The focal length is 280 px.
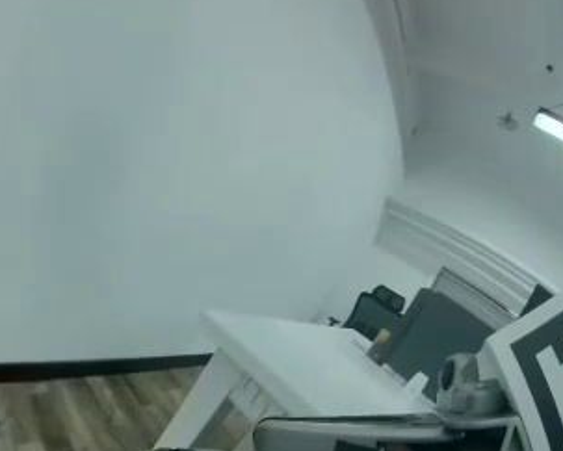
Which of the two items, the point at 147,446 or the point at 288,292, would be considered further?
the point at 288,292

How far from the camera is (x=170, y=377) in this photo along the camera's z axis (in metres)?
1.361

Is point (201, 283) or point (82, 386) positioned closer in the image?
point (82, 386)

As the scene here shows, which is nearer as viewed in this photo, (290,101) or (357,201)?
(290,101)

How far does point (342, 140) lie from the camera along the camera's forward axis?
208.2 centimetres

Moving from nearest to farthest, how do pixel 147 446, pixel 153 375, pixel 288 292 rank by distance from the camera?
pixel 147 446 < pixel 153 375 < pixel 288 292

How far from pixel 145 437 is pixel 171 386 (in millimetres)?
462

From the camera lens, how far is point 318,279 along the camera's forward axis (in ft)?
8.946

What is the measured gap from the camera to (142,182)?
935 millimetres

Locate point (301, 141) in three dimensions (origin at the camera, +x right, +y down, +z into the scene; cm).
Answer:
(12.3, -46.4, 168.2)

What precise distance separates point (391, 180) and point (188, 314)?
2.834 meters

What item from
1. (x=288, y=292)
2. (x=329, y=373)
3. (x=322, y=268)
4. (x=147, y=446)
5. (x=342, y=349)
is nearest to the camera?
(x=329, y=373)

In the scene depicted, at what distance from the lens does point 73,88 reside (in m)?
0.656

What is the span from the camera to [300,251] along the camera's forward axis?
2.164 m

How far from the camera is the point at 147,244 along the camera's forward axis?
3.389 feet

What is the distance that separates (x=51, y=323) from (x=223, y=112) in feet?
3.549

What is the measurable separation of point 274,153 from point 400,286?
9.437ft

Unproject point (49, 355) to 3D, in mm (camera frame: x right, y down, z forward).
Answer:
(-887, 474, 751)

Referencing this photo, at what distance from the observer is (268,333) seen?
0.418 metres

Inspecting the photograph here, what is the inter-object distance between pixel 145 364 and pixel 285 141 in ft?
4.623

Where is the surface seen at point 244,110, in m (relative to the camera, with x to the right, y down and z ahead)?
(-0.136, -0.497, 1.245)

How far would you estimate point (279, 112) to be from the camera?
143.9cm

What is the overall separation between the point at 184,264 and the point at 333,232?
61.94 inches
